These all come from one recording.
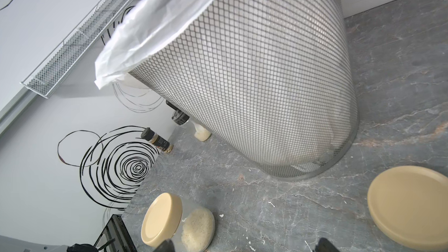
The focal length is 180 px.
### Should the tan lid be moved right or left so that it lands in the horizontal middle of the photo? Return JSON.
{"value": "left"}

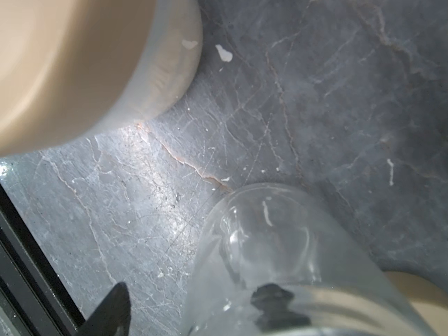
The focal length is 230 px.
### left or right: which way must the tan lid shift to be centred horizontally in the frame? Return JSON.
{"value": "left"}

